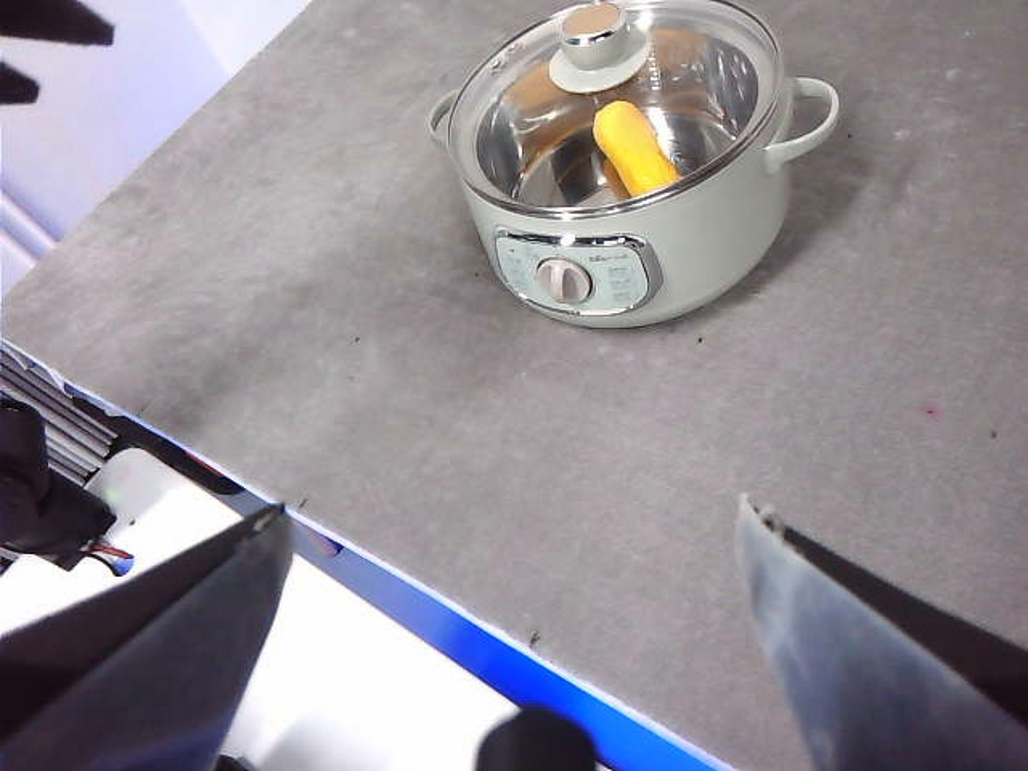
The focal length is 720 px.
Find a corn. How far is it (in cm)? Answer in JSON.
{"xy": [638, 145], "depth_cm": 54.1}
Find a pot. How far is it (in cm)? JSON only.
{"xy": [643, 241], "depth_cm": 46.3}
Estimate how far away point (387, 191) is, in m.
0.738
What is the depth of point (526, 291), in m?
0.526
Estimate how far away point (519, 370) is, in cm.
56.7
